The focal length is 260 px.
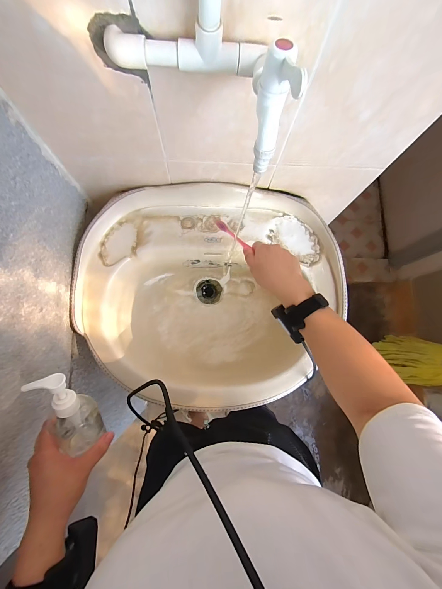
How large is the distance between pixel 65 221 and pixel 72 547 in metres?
0.510

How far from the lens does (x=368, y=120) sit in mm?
387

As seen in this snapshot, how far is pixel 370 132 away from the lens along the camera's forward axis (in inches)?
16.15

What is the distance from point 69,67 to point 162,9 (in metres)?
0.135

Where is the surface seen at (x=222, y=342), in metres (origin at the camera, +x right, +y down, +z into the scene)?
(0.003, 0.118, 0.633)

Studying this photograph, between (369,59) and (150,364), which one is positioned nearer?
(369,59)

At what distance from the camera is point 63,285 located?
49.1 centimetres

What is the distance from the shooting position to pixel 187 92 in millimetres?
341

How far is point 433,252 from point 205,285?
113.8cm

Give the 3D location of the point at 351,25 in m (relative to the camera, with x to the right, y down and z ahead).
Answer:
(0.131, -0.269, 0.270)

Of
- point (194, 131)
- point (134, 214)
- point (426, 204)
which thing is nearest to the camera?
point (194, 131)

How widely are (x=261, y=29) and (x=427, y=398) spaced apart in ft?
4.660

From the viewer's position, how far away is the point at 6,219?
0.350 m

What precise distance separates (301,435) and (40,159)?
139.7 cm

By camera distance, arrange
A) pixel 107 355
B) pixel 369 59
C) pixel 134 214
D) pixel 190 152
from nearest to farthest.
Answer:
pixel 369 59 → pixel 190 152 → pixel 107 355 → pixel 134 214

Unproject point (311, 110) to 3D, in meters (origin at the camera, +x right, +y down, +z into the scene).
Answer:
(0.124, -0.252, 0.366)

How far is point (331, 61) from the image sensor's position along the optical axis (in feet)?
0.999

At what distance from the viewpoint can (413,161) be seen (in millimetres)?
1251

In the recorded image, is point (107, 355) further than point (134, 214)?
No

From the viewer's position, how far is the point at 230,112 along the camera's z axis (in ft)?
1.230

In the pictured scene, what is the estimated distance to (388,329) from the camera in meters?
1.297

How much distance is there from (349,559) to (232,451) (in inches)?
10.29

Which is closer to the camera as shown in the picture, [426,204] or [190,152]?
[190,152]
